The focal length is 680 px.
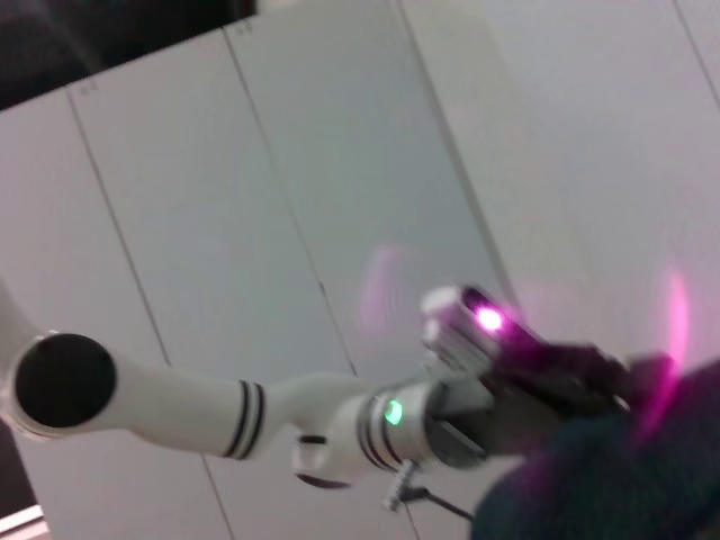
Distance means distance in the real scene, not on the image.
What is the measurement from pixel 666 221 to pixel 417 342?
781 millimetres

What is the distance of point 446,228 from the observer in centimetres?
150.3

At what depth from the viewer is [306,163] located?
1.516m

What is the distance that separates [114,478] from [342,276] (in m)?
0.656

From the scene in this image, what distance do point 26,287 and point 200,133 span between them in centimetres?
50.6

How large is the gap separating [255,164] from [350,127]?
0.226 metres

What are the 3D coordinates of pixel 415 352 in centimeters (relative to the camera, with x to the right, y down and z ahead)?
(10.5, 17.6, 148.6)

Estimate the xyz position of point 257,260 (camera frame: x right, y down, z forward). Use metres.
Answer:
(-0.246, -0.026, 1.510)

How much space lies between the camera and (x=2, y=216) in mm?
1504

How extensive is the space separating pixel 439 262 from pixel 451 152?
24.3cm

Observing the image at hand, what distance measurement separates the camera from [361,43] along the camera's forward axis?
1.509m

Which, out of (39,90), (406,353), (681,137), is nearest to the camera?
(681,137)

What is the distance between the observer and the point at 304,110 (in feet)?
4.978

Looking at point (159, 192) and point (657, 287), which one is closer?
point (657, 287)

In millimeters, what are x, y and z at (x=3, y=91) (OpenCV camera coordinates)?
(-2104, -1045, 3977)

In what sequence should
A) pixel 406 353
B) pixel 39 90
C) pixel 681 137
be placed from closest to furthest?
pixel 681 137, pixel 406 353, pixel 39 90

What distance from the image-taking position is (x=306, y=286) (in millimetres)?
1507

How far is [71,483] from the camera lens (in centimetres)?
147.6

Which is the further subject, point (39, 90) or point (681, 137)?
point (39, 90)

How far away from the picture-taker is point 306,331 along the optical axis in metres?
1.502

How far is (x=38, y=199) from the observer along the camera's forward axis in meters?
1.506

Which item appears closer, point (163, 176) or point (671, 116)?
point (671, 116)

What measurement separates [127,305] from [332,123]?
0.604 m
